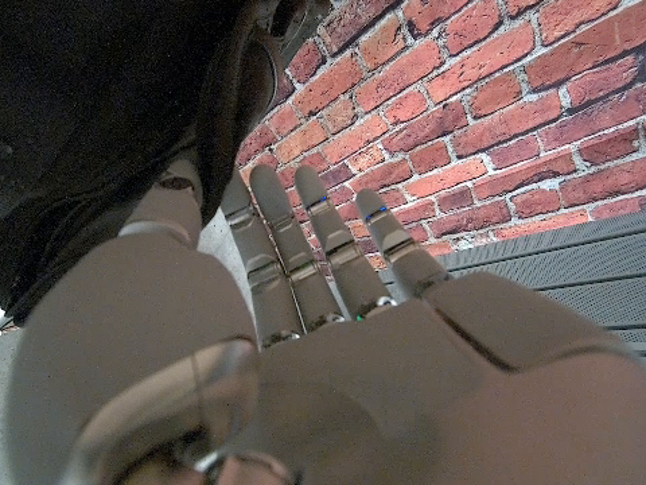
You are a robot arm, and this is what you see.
In three-dimensional space, how far apart are the surface at (283, 174) and the dark backpack at pixel (28, 135) in millimeters? A rough figure will do. Answer: 837
In three-dimensional space, how far apart are the surface at (625, 104) and the surface at (438, 94) in millimeters? A rough figure will do. Answer: 310
In three-dimensional space, how far apart are the surface at (417, 205) and the surface at (596, 283) in millimeters? A rough figure will do. Answer: 1021
In three-dimensional space, how far apart are the surface at (308, 58) and the surface at (454, 35) in millimeters? A rough figure will do. Answer: 288
